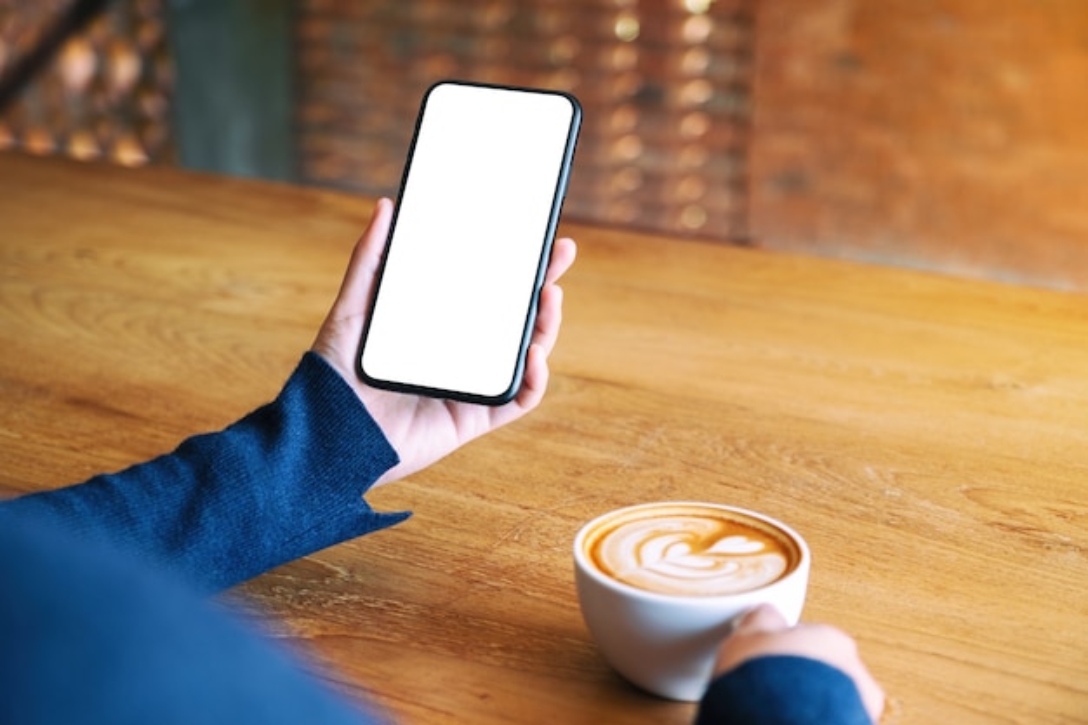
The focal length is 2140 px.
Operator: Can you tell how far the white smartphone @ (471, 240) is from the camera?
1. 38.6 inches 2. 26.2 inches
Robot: 1.
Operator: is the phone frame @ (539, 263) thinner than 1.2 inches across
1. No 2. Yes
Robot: 1.
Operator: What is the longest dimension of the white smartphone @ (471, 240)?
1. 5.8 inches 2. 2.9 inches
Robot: 1.
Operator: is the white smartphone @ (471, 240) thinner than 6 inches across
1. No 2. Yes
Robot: 2.
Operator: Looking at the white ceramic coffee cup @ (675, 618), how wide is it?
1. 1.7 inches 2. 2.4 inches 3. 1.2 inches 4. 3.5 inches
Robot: 4.
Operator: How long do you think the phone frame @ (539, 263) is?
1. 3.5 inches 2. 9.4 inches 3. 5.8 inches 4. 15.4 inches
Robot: 3.
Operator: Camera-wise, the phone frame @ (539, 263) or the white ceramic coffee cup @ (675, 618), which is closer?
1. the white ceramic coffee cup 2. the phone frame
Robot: 1.
